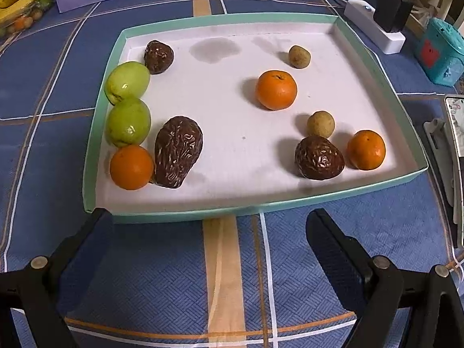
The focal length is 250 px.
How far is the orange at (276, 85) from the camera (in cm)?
21.9
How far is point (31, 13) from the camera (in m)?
0.381
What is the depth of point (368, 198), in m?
0.177
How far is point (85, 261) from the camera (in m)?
0.075
